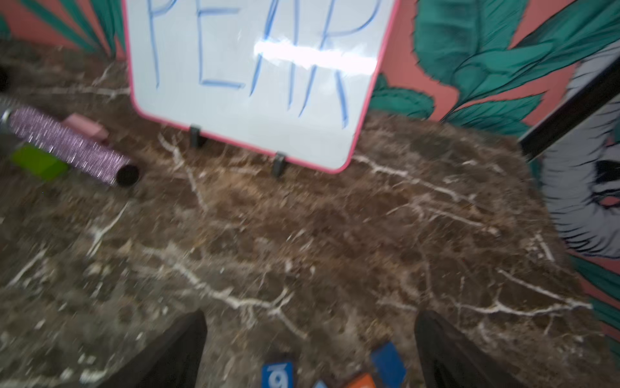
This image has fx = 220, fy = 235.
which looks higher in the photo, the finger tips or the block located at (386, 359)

The finger tips are higher in the photo.

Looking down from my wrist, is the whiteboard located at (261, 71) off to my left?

Yes

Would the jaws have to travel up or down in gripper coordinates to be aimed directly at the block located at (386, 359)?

In gripper coordinates, pointing straight at the block located at (386, 359) requires the gripper to move down.

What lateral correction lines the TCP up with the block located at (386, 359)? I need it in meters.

Close to 0.082 m to the right.

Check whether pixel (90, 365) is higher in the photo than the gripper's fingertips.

No.

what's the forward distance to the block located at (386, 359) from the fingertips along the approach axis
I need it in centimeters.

Roughly 7.2 cm.

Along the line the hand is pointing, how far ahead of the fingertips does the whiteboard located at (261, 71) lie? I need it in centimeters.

About 25.9 cm.

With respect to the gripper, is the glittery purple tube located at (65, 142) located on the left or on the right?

Pretty sure it's left.

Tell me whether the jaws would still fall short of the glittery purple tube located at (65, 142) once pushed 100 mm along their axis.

Yes

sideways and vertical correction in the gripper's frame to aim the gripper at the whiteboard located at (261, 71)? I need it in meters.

The sideways and vertical offset from the gripper's axis to the whiteboard located at (261, 71) is 0.062 m to the left and 0.099 m up.

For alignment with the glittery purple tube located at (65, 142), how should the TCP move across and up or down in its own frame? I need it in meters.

It's 0.319 m to the left and 0.023 m up in the gripper's frame.

